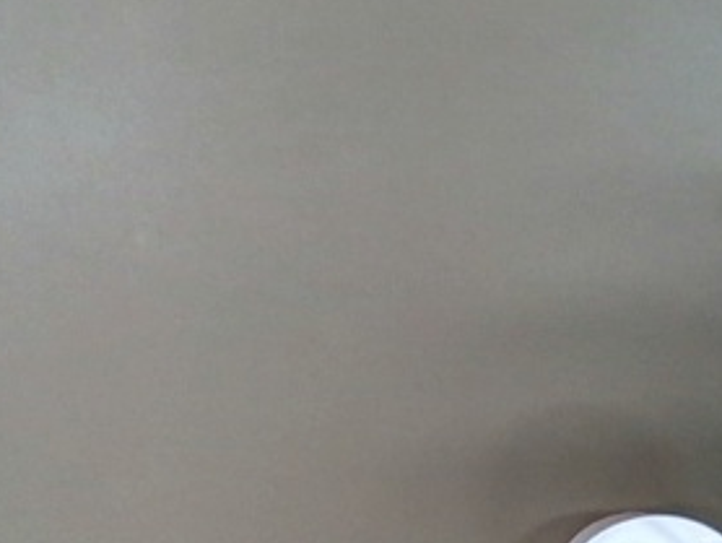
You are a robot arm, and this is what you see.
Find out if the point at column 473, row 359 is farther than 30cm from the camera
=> yes
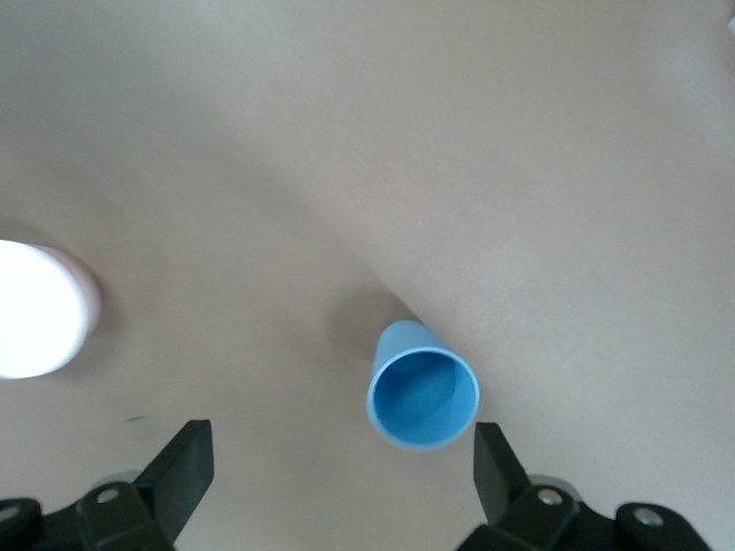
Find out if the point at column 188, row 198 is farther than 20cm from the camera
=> yes
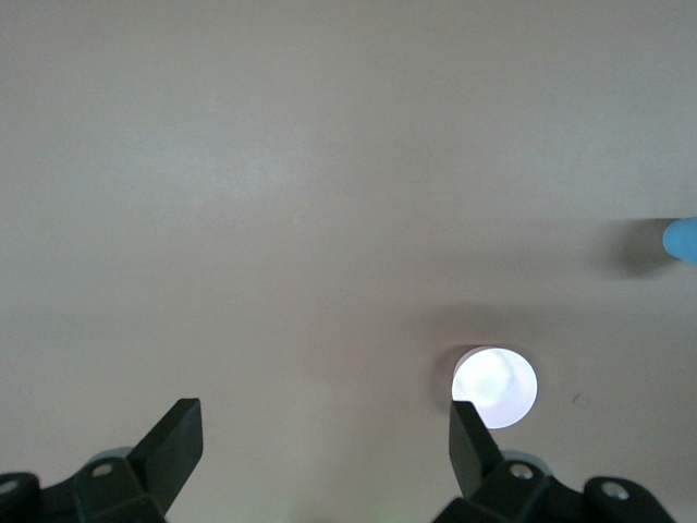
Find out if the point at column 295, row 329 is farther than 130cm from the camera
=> no
